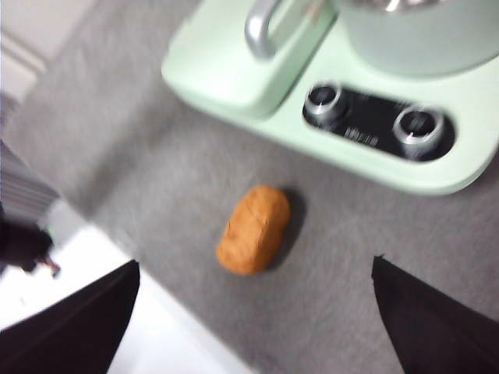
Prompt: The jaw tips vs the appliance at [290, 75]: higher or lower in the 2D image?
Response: lower

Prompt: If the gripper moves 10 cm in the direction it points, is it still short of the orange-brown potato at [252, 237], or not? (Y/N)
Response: Y

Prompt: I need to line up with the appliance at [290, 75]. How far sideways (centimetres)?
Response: 3.4 to the right

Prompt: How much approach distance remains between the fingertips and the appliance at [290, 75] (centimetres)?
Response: 25.7

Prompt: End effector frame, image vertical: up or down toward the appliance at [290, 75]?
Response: up

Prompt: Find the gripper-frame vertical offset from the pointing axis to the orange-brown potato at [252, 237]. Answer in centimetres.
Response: 9.0 down

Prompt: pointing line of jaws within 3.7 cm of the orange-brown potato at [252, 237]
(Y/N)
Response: N

